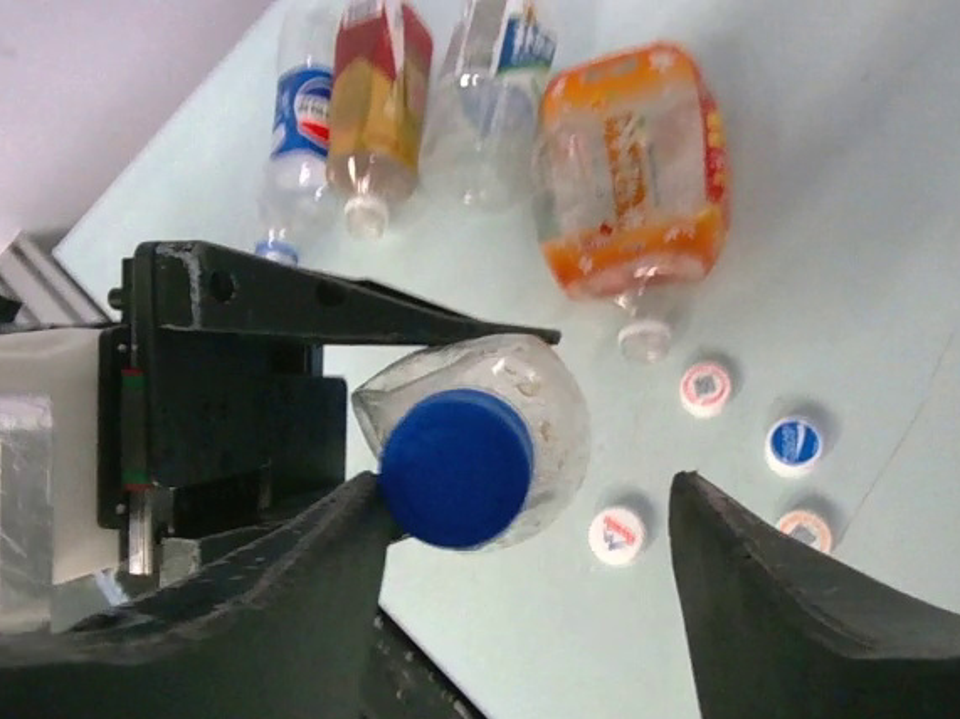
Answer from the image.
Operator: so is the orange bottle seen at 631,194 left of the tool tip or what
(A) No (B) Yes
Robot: (A)
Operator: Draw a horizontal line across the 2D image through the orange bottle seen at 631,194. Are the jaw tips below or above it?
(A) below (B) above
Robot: (A)
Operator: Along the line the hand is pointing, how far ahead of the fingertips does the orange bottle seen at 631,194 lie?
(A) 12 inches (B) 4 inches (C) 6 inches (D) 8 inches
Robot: (A)
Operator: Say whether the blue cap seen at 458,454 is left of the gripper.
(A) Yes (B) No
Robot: (A)
